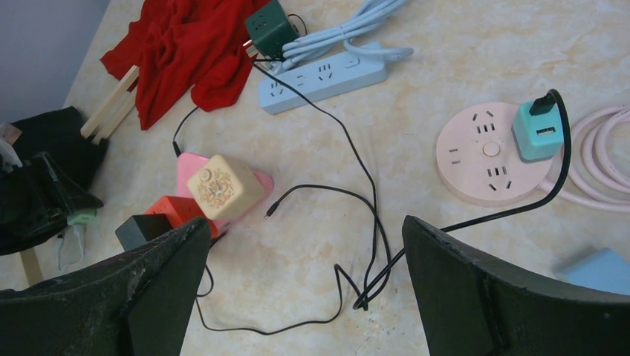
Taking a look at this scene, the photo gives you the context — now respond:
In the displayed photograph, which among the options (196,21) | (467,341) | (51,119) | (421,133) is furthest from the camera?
(51,119)

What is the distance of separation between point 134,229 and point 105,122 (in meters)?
0.356

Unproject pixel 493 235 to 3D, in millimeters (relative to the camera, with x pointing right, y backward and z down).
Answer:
(174, -312, 54)

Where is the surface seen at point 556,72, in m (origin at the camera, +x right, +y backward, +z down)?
(0.251, -0.330, -0.112)

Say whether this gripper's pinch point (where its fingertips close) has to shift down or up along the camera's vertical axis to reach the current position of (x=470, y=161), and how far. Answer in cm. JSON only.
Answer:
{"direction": "up", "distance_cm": 3.9}

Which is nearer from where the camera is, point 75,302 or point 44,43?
point 75,302

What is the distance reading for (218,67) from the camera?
490 mm

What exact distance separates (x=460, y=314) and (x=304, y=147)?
34.6 cm

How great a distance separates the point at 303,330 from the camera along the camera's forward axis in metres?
0.358

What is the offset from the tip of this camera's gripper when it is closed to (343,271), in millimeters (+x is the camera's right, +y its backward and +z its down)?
(35, -208, 81)

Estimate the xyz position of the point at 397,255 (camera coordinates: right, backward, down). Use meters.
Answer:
(0.087, -0.339, 0.080)

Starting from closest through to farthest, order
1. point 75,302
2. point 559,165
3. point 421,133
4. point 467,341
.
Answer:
point 75,302 → point 467,341 → point 559,165 → point 421,133

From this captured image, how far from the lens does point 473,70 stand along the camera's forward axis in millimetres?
364

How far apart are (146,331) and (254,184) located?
277 millimetres

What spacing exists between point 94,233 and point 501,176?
60.3 centimetres

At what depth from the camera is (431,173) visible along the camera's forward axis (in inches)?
13.81

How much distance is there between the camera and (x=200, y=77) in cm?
51.4

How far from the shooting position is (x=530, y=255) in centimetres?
29.6

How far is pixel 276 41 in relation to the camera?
1.436ft

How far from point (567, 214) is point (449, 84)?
0.590ft

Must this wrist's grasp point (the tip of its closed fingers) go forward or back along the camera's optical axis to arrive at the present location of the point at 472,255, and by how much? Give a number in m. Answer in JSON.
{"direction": "back", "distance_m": 0.046}

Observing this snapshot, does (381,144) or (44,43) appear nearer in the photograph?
(381,144)

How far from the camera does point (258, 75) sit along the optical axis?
49.1cm

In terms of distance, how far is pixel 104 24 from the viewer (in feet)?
2.356

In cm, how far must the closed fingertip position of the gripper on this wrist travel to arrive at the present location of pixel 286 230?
25.7

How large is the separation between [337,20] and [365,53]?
12.9 cm

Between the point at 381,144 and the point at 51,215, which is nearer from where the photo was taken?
the point at 381,144
